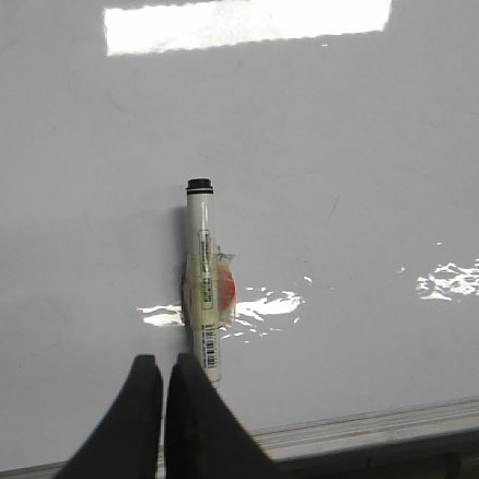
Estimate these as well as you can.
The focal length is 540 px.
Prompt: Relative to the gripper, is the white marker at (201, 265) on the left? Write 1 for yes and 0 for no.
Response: 0

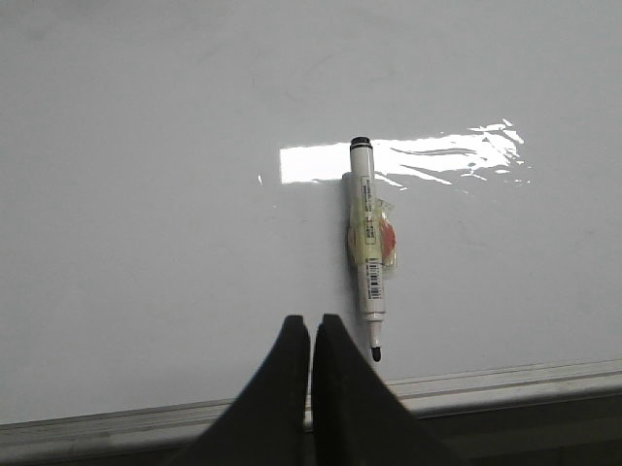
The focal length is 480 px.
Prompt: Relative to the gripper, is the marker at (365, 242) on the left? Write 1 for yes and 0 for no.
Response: 0

